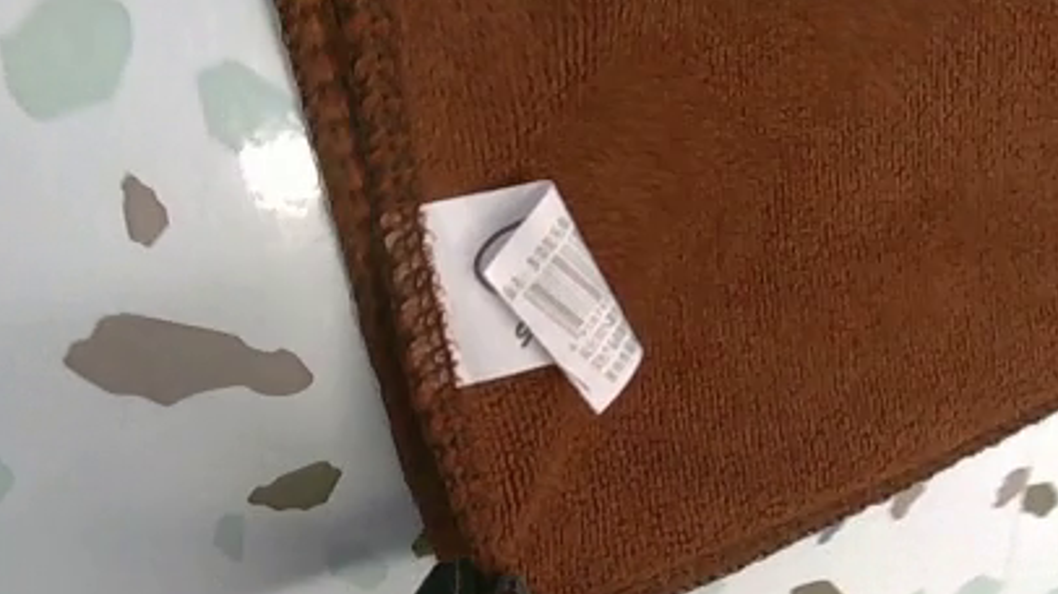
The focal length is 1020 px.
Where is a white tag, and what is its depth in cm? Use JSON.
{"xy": [548, 277], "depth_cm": 14.5}
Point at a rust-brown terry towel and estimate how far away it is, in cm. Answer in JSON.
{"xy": [929, 97], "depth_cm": 16.0}
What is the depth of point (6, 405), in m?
0.127
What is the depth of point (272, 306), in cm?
13.5
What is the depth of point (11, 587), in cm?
13.9
